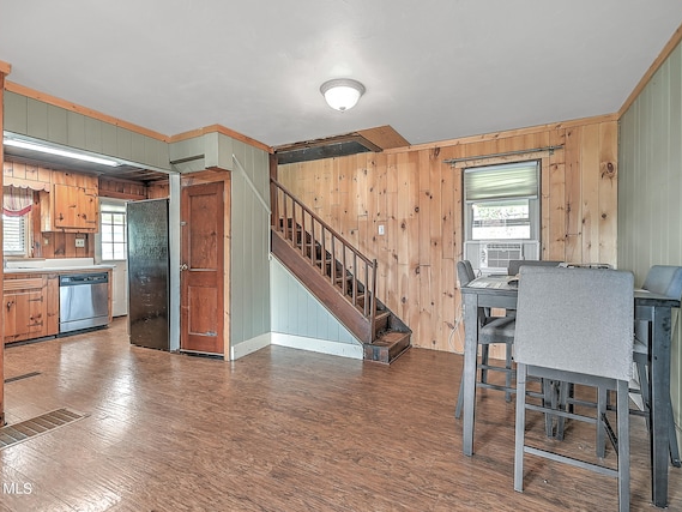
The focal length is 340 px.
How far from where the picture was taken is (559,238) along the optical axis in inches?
138

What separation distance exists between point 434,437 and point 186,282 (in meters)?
3.20

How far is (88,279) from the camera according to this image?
5.19m

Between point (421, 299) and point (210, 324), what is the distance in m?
2.50

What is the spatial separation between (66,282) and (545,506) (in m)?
5.90

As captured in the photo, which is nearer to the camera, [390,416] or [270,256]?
[390,416]

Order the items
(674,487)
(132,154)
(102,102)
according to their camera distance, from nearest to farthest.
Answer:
(674,487) < (102,102) < (132,154)

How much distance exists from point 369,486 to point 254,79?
9.02 ft

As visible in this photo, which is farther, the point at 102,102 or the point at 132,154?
the point at 132,154

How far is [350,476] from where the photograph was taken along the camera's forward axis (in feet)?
5.97

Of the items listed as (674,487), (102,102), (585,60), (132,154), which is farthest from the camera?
(132,154)

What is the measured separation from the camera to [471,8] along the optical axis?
5.92 feet

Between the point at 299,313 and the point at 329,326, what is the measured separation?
0.45 meters

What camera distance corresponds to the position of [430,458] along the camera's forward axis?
1960 millimetres

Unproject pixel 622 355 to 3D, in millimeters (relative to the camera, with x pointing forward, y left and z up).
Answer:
(1518, -1278, -451)

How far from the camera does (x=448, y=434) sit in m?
2.21

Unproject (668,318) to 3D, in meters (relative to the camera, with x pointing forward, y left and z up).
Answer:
(1.61, -1.58, -0.30)

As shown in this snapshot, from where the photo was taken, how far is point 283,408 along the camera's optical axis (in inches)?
103

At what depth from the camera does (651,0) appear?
1.72 m

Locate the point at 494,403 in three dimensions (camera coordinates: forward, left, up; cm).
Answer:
(269, -122, -117)

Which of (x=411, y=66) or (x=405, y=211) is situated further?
(x=405, y=211)

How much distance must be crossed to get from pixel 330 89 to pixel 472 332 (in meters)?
2.00

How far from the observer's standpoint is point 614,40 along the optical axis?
2.06 metres
